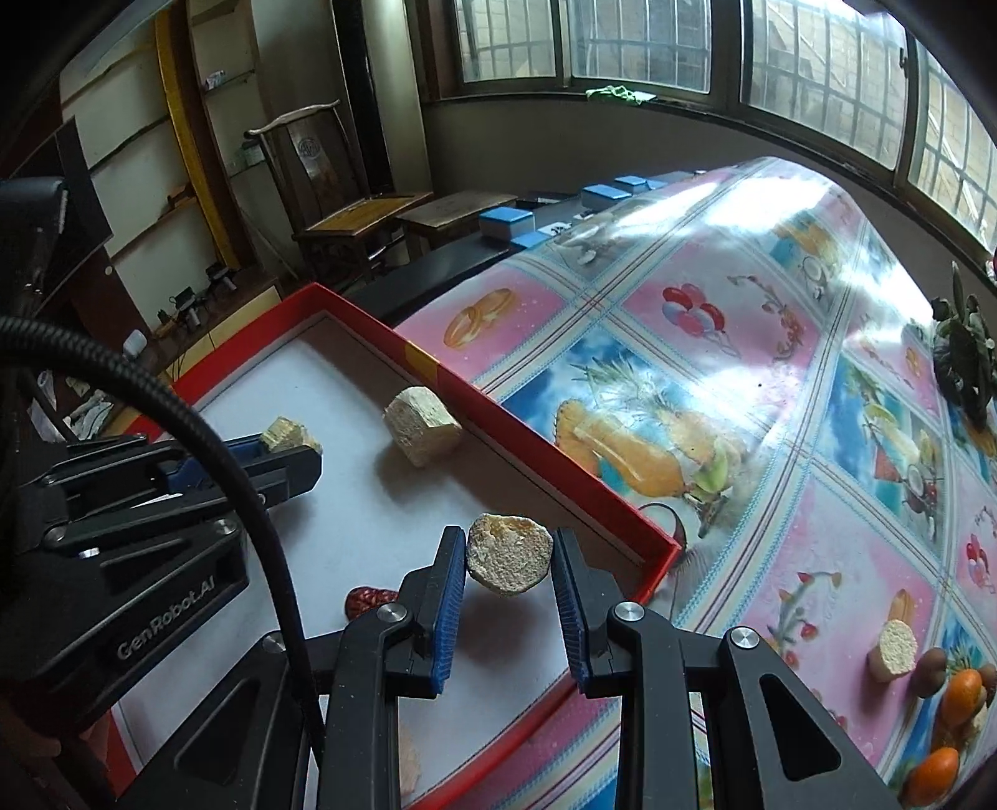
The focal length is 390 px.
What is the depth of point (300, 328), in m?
0.230
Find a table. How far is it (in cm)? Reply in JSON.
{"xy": [778, 387], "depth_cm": 18.9}
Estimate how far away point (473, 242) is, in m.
0.304
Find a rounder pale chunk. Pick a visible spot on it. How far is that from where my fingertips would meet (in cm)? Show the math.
Where the fingertips would meet: pixel (504, 549), depth ≈ 12.9 cm
Rounder pale chunk: pixel (508, 554), depth ≈ 11.6 cm
Ahead = object depth - fingertip depth = 11.6 - 12.9 = -1.3 cm
Right of the fingertips ≈ 0.1 cm
Down from the fingertips ≈ -0.2 cm
Distance = √(ahead² + right² + down²) = √((-1.3)² + 0.1² + (-0.2)²) = 1.3 cm
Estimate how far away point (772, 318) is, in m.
0.211
